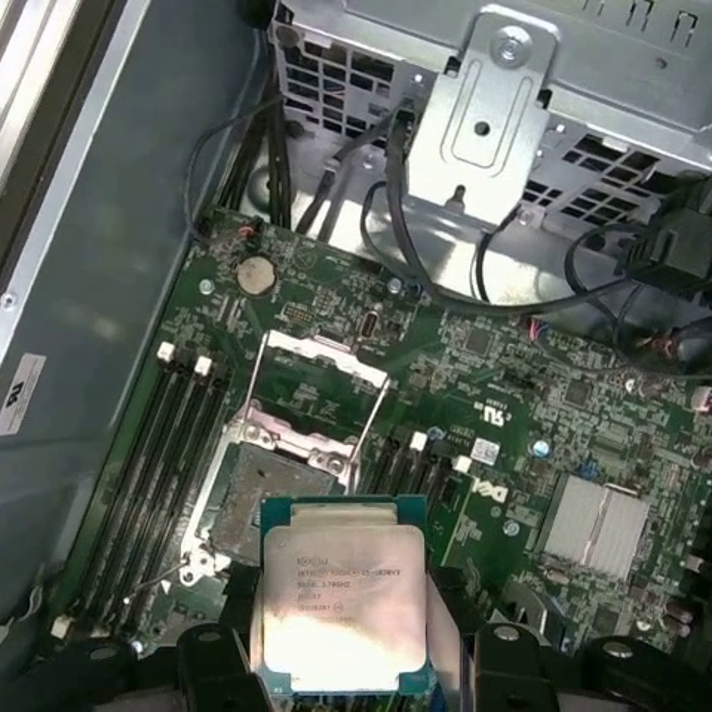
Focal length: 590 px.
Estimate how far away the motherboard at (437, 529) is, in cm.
30.3
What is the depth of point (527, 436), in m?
0.308
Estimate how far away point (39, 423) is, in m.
0.227
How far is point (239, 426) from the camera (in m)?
0.308
